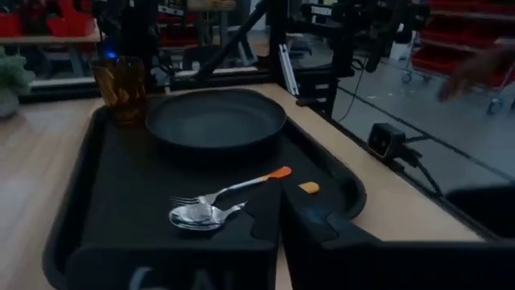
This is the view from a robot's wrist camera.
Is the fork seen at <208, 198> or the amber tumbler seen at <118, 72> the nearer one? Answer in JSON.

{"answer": "fork"}

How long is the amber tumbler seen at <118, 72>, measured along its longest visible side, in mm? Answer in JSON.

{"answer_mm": 127}

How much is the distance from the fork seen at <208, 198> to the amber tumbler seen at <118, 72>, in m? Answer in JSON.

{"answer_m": 0.311}

